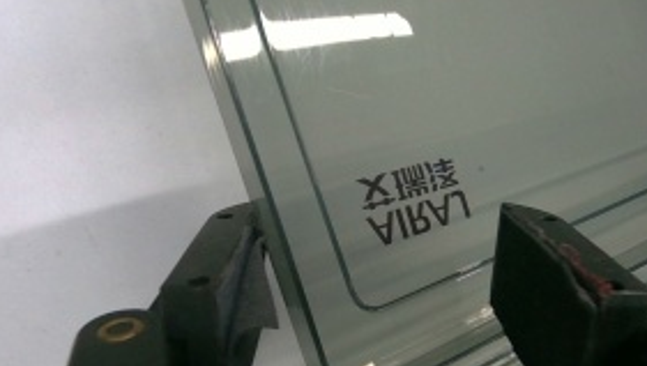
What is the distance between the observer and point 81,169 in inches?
4.54

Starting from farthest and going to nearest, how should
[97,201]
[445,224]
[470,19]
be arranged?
[470,19]
[445,224]
[97,201]

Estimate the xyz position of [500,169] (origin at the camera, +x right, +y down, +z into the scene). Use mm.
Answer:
(54, -4, 153)

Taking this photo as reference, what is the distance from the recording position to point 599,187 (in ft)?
0.544

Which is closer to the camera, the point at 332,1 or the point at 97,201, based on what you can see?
the point at 97,201

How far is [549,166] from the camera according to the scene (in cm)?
16.0

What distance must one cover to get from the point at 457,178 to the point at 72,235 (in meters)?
0.102

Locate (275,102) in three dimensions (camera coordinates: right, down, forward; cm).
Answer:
(-1.2, -2.0, 12.7)

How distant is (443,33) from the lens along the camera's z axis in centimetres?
15.9

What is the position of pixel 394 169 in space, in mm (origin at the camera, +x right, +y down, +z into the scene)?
(20, -4, 140)

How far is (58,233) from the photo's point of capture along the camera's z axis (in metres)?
0.110

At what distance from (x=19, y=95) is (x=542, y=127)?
0.486 feet

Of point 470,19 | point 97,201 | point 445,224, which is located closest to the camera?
point 97,201

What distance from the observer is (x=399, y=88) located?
5.80 inches

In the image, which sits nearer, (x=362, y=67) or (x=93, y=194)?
(x=93, y=194)

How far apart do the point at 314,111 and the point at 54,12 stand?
0.218 ft

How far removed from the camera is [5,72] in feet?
0.379

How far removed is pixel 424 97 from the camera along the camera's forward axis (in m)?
0.150

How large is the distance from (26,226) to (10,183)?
0.034 ft

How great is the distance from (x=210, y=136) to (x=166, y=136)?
0.035 ft

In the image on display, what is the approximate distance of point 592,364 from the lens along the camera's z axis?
0.215 feet

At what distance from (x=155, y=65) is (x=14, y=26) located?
31 mm

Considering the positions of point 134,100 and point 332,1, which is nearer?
point 134,100
